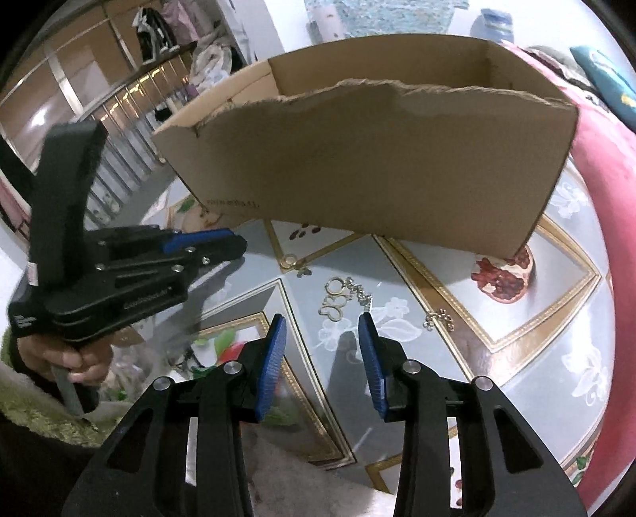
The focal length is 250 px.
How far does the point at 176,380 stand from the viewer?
15.7 centimetres

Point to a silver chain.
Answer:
(441, 317)

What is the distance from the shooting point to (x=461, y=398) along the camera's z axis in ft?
0.208

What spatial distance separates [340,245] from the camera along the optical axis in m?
0.177

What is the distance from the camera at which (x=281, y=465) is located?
0.107 metres

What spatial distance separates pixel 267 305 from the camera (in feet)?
0.544

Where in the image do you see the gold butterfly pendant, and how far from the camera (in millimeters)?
(333,312), 150 millimeters

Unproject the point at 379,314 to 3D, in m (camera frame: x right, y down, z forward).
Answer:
(0.033, 0.031, 0.142)

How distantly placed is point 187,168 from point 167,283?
0.430ft

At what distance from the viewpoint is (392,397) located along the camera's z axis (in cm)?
6.7

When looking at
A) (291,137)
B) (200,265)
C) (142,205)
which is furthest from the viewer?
(142,205)

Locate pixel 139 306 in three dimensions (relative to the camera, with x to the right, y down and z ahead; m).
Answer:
(-0.089, 0.021, 0.091)

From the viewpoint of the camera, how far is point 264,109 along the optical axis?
0.107 m

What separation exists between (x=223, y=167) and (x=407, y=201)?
134 mm

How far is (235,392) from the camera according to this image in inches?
2.57

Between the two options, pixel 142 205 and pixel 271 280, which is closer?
pixel 271 280

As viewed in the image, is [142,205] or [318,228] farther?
[142,205]

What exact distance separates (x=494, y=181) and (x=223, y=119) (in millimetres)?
154

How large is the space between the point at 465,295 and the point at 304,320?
0.338 ft
